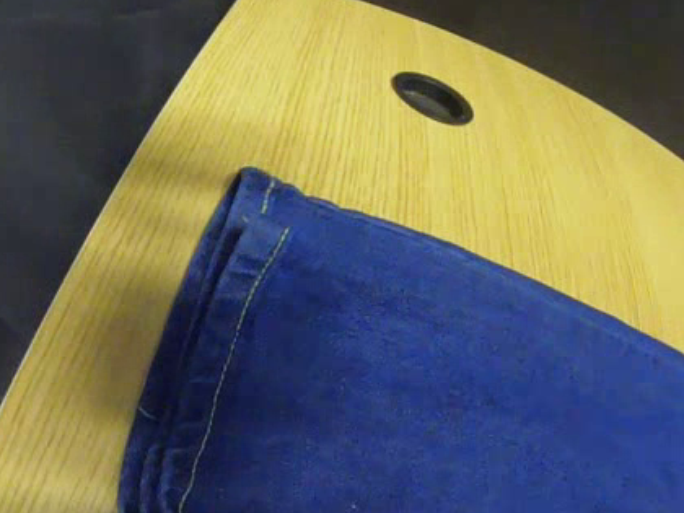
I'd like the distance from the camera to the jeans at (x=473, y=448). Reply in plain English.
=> The jeans at (x=473, y=448) is at a depth of 16.4 centimetres.
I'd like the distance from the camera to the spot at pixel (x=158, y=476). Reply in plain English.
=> The spot at pixel (x=158, y=476) is at a depth of 12.3 centimetres.
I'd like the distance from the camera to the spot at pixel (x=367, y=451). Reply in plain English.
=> The spot at pixel (x=367, y=451) is at a depth of 15.0 centimetres.
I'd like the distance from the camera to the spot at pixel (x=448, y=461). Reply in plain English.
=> The spot at pixel (x=448, y=461) is at a depth of 15.8 centimetres.
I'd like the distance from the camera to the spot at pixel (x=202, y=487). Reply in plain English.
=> The spot at pixel (x=202, y=487) is at a depth of 12.6 centimetres.
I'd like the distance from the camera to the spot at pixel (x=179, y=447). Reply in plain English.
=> The spot at pixel (x=179, y=447) is at a depth of 13.1 centimetres.
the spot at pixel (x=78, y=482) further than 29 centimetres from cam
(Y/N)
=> N
